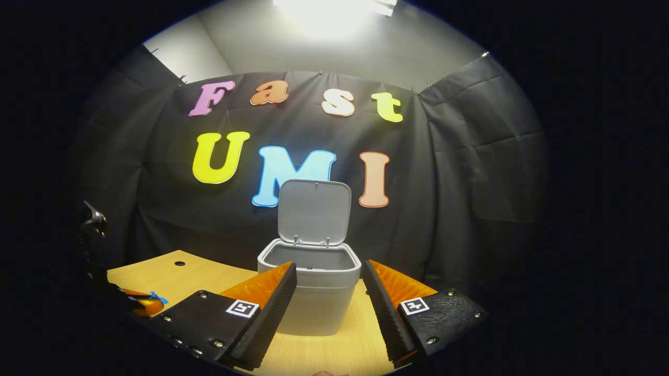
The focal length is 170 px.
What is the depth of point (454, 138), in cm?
69.2
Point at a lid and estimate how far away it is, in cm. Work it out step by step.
Location: (314, 200)
Opposite edges: (278, 209), (349, 215)
Apparent size = √((349 - 278)² + (215 - 209)²) = 71 px
Physical size ≈ 19.1 cm
Distance from the camera = focal length · physical size / apparent size = 170 · 19.1 / 71 = 45.7 cm
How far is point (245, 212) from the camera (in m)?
0.643
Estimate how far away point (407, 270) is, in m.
0.753
